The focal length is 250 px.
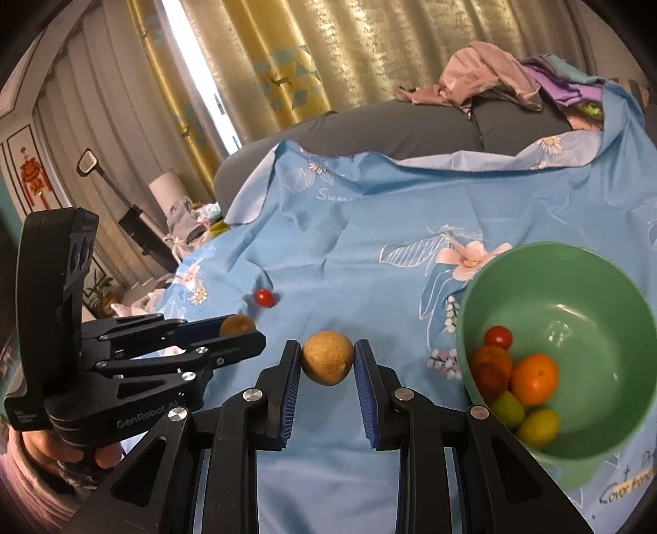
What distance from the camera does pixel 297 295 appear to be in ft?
1.244

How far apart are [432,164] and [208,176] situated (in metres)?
1.083

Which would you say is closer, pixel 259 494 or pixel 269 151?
pixel 259 494

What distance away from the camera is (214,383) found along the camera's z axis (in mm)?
275

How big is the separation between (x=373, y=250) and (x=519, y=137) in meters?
0.463

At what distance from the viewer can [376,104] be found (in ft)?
1.778

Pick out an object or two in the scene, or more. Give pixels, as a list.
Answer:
- curtains (231,68)
- green bowl (575,464)

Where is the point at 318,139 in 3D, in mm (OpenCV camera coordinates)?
(-22, -351, 556)

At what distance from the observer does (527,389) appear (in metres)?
0.140

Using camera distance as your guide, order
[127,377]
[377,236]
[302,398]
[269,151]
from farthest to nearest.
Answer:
[269,151], [377,236], [302,398], [127,377]

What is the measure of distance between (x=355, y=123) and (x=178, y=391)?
0.637 m

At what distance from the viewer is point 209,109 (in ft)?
2.791

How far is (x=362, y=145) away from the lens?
0.527m

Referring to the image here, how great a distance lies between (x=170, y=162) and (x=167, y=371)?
1422 mm

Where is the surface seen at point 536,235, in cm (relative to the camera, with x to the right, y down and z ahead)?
(31.4, -6.9, 27.8)

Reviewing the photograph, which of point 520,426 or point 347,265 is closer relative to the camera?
point 520,426

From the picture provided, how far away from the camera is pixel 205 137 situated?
3.086ft

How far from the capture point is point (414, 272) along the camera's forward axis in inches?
12.46
